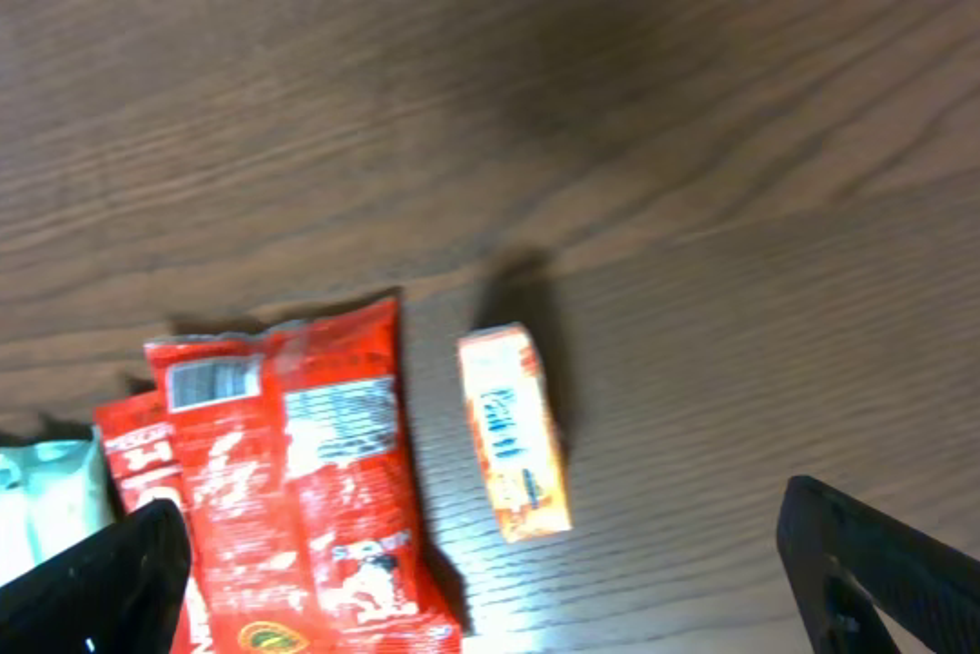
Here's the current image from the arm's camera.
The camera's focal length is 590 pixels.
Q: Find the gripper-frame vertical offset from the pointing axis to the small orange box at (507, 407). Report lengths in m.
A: Move 0.041 m down.
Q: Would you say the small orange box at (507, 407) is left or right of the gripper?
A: Right for the small orange box at (507, 407).
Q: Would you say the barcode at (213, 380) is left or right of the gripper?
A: Left for the barcode at (213, 380).
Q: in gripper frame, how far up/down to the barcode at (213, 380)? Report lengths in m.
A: Move the gripper 0.051 m down.
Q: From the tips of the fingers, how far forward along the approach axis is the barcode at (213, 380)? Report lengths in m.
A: 0.139 m along the approach axis.
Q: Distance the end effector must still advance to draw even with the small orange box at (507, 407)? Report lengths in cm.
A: 10.4 cm in the pointing direction.
